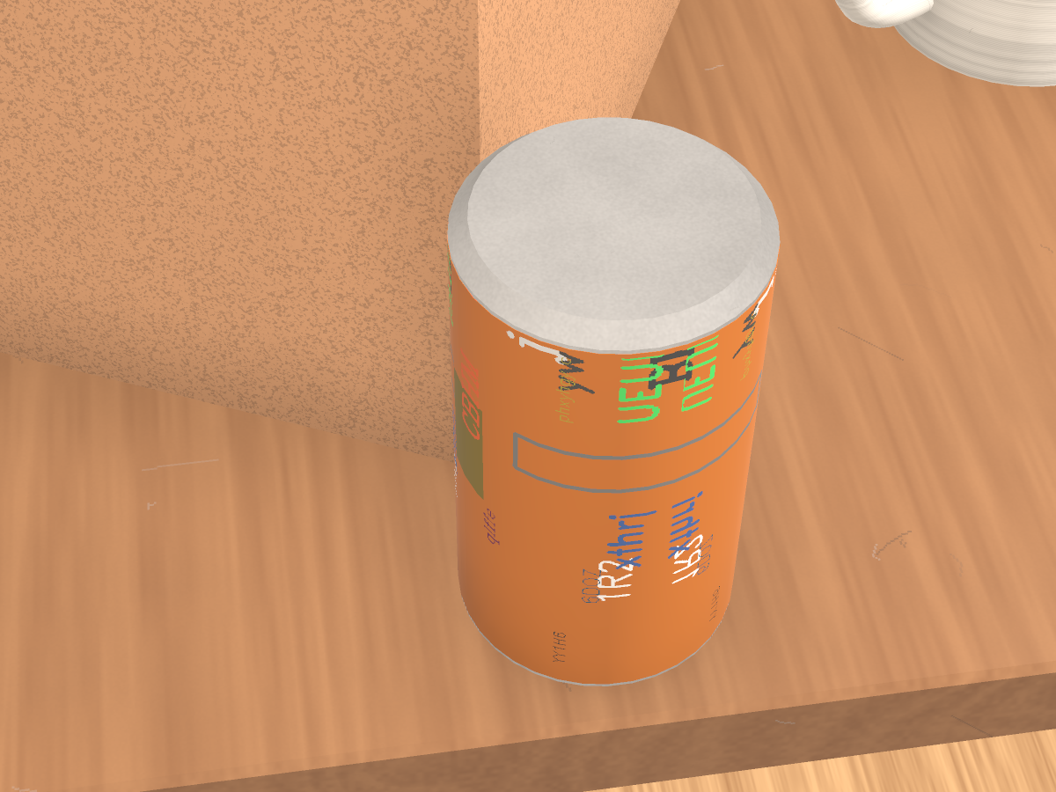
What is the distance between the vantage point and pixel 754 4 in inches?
25.09

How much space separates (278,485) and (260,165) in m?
0.09

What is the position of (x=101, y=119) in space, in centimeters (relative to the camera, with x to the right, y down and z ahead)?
(-9.7, -6.3, 45.8)

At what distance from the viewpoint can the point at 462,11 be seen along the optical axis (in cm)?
40.3

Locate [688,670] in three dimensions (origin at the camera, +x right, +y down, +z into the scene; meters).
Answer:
(0.038, 0.064, 0.471)

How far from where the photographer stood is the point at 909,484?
509mm

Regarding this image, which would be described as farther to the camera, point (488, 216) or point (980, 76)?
point (980, 76)

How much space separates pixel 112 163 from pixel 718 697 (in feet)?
0.62

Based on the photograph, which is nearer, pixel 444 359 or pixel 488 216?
pixel 488 216

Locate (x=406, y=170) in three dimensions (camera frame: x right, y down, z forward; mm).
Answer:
(-27, -49, 441)

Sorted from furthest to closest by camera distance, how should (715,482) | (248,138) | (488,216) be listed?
1. (248,138)
2. (715,482)
3. (488,216)

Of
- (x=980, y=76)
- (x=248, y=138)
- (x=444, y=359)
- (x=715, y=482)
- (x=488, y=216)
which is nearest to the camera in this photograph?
(x=488, y=216)

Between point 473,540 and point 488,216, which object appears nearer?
point 488,216

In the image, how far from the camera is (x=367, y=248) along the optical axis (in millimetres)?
463

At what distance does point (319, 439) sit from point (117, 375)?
58 millimetres

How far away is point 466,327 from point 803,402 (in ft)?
0.51

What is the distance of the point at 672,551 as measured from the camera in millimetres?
430

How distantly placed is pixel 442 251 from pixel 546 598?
0.270ft

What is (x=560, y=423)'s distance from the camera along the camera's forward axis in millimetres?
396

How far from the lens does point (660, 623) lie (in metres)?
0.45

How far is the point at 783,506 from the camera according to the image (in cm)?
50.4

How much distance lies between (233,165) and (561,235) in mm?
99

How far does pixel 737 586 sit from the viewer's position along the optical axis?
0.49 metres
